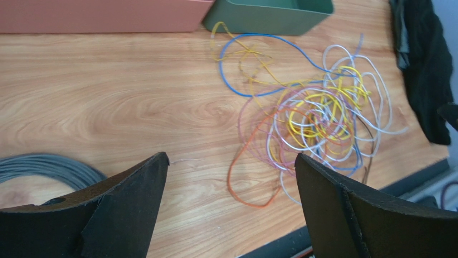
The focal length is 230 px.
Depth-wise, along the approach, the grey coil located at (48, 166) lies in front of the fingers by 1.4 cm.
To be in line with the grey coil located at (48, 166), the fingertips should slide 14.8 cm to the left.
